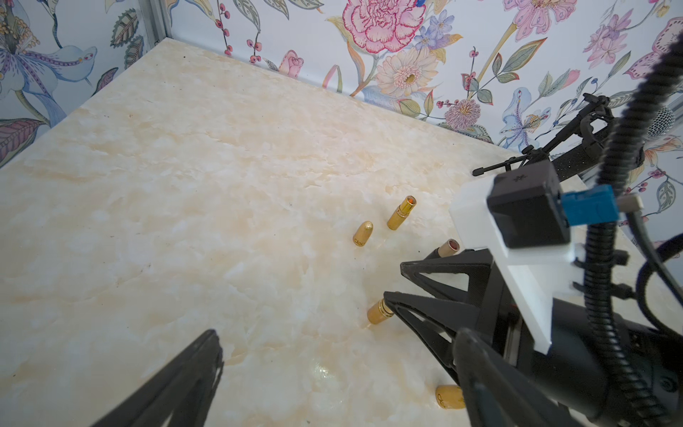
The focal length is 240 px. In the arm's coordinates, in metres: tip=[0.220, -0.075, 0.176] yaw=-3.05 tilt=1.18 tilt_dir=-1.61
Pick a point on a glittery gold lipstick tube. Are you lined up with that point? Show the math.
Glittery gold lipstick tube: pixel (402, 212)
Spot straight below the gripper: (284, 385)
Error right in the picture ≈ 0.135 m
Error up in the picture ≈ 0.191 m
Picture right, in the arm's axes = (cos(yaw), sin(yaw)) = (cos(-3.05), sin(-3.05)) = (-0.996, -0.091)
Picture up, in the arm's axes = (-sin(yaw), cos(yaw)) = (0.091, -0.996)
Move = error right × picture right + error up × picture up = 0.135 × (-0.996, -0.091) + 0.191 × (0.091, -0.996) = (-0.117, -0.203) m
Target = tip + move = (0.220, -0.075) + (-0.117, -0.203) = (0.103, -0.278) m
Distance to move = √((-0.117)² + (-0.203)²) = 0.234 m
Lined up (within 0.02 m)? 0.234 ≥ 0.02, so no
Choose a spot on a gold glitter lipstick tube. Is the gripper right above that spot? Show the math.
Gold glitter lipstick tube: pixel (364, 232)
Spot straight below the gripper: (284, 385)
Error right in the picture ≈ 0.079 m
Error up in the picture ≈ 0.155 m
Picture right, in the arm's axes = (cos(yaw), sin(yaw)) = (cos(-3.05), sin(-3.05)) = (-0.996, -0.091)
Picture up, in the arm's axes = (-sin(yaw), cos(yaw)) = (0.091, -0.996)
Move = error right × picture right + error up × picture up = 0.079 × (-0.996, -0.091) + 0.155 × (0.091, -0.996) = (-0.065, -0.162) m
Target = tip + move = (0.220, -0.075) + (-0.065, -0.162) = (0.155, -0.237) m
Distance to move = √((-0.065)² + (-0.162)²) = 0.175 m
Lined up (within 0.02 m)? 0.175 ≥ 0.02, so no
